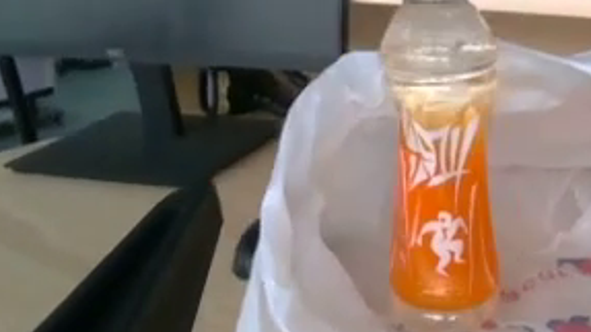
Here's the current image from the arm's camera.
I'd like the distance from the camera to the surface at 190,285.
About 11.0 centimetres.
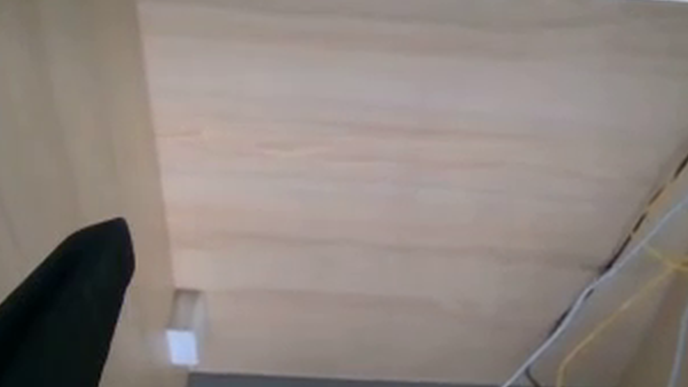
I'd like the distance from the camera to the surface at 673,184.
About 98.2 centimetres.
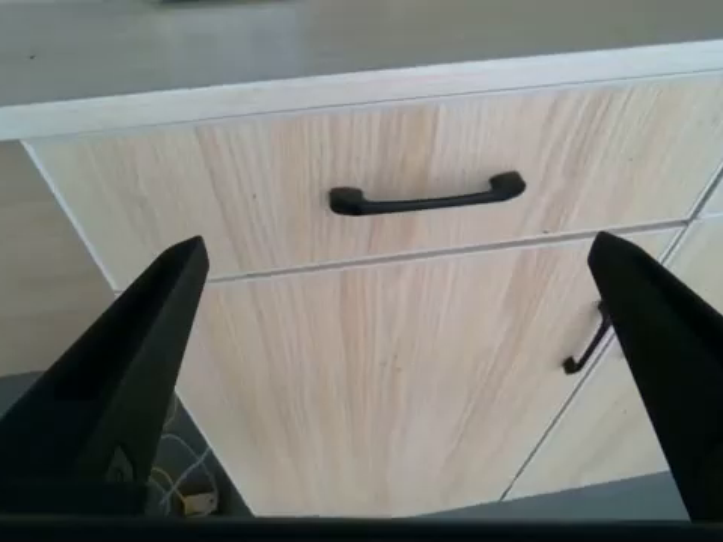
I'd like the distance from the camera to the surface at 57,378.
About 7.6 centimetres.
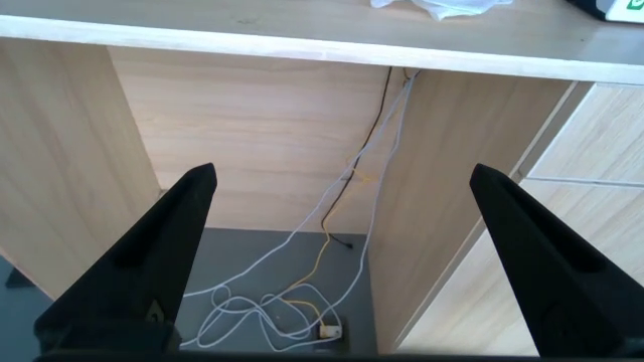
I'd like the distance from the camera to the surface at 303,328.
About 107.5 centimetres.
